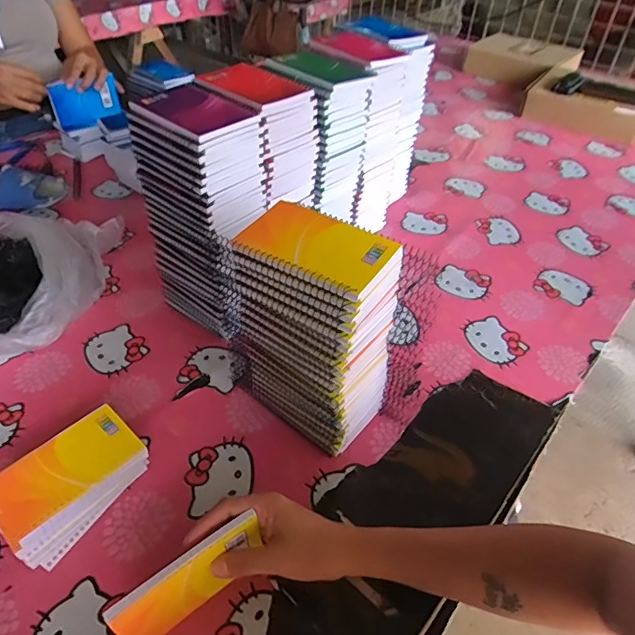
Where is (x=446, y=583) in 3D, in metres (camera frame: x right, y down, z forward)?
(0.110, 0.226, 0.407)

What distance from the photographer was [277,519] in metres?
0.409

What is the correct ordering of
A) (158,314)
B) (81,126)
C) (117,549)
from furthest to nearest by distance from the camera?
(81,126)
(158,314)
(117,549)

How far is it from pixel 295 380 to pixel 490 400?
26.5 cm

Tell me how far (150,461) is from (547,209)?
33.63 inches

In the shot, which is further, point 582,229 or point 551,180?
point 551,180

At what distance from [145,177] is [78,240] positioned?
9.59 inches

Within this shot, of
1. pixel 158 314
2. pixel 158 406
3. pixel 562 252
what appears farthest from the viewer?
pixel 562 252

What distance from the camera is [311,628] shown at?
16.52 inches

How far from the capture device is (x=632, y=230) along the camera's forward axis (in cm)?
93.0

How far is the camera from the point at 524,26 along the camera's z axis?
1845mm

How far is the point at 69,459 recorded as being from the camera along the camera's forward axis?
0.485 meters

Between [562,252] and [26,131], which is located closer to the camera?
[562,252]

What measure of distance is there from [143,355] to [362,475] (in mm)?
331

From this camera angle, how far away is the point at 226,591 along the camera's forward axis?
437 mm

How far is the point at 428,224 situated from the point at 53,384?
0.652m

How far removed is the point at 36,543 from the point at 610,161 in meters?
1.350

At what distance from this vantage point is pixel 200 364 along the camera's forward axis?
631 mm

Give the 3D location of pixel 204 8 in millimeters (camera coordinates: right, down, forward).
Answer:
(-567, -1544, 2396)

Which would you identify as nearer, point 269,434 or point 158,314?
point 269,434

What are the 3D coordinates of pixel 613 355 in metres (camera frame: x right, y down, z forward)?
(1.215, 0.157, 1.966)

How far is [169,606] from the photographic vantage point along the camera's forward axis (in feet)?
1.288

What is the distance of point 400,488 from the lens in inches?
20.27
